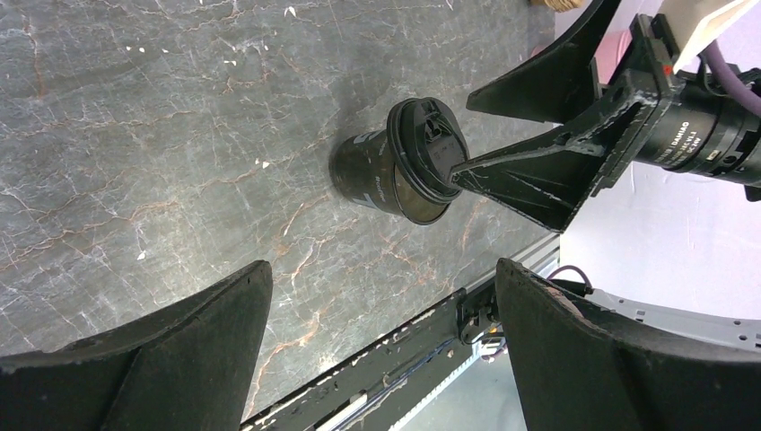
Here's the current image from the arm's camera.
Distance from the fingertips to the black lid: seventeen centimetres.
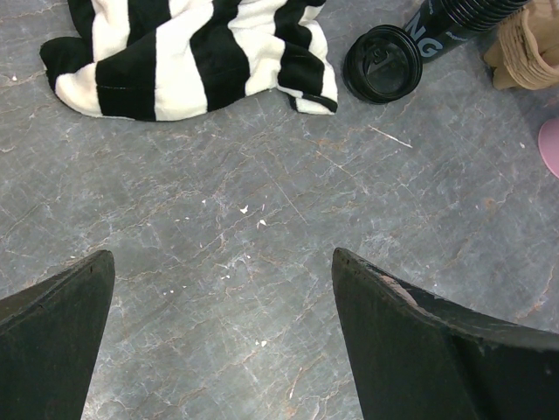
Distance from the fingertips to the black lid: forty-four centimetres.
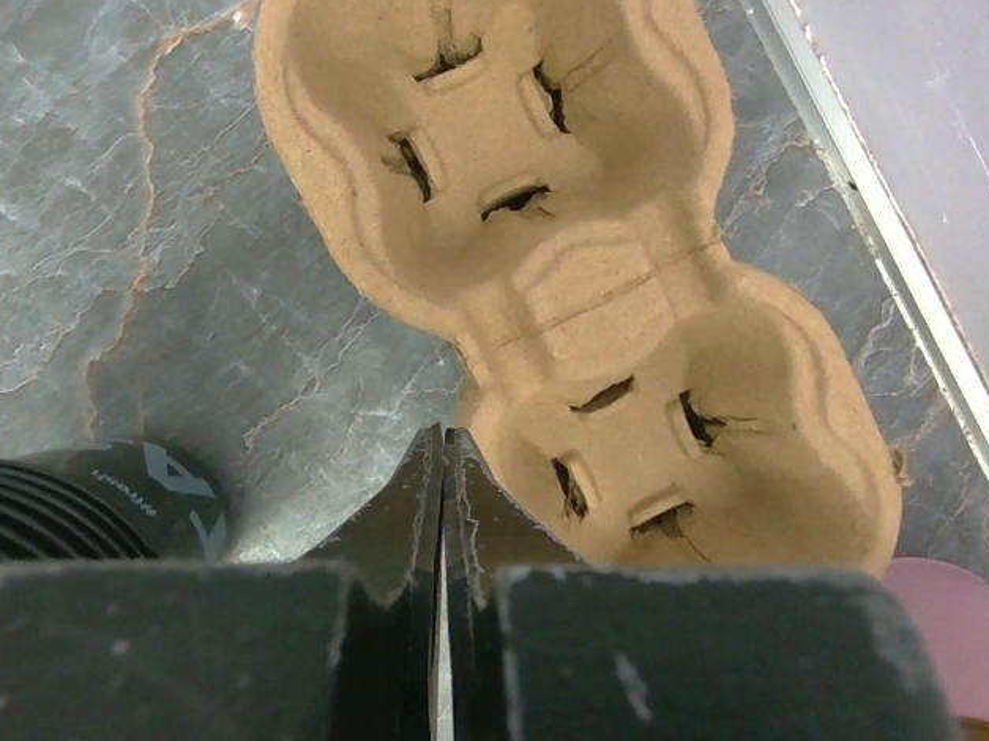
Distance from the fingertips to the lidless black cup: eight centimetres.
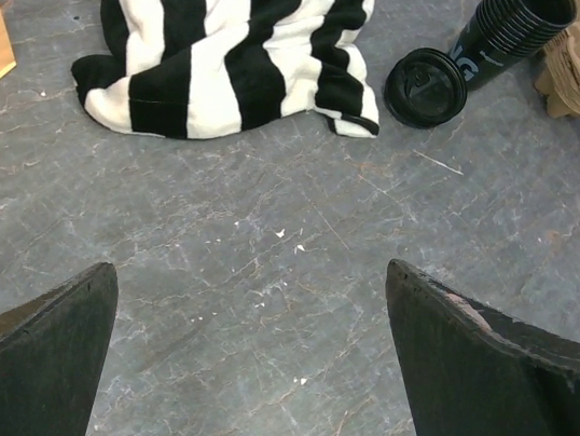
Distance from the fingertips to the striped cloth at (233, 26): thirty-nine centimetres.
